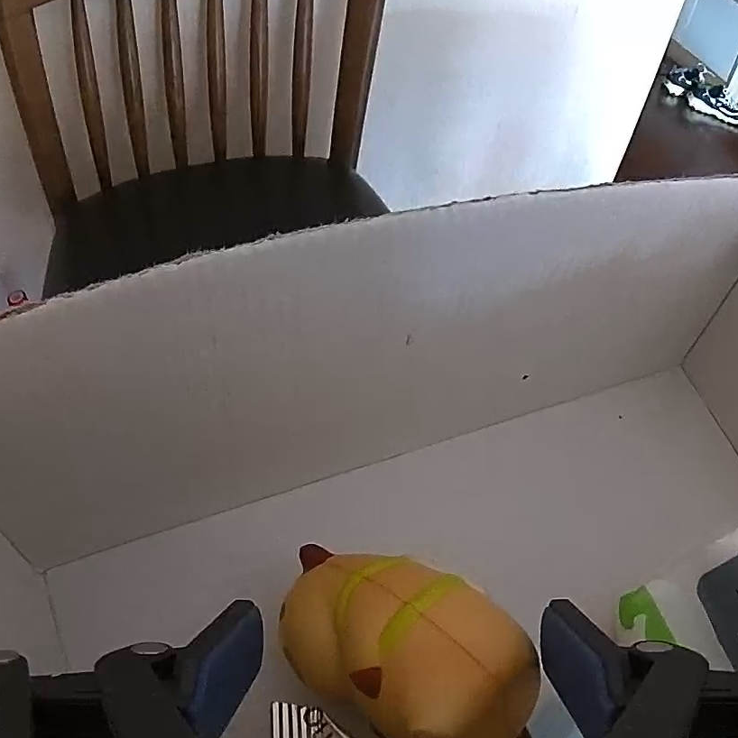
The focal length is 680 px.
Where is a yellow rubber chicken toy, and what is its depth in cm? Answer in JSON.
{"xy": [392, 634], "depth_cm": 15.5}
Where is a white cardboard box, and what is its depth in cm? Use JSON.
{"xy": [542, 394], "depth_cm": 25.0}
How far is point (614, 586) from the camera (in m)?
0.23
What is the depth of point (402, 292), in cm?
16.9
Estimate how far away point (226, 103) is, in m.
0.77
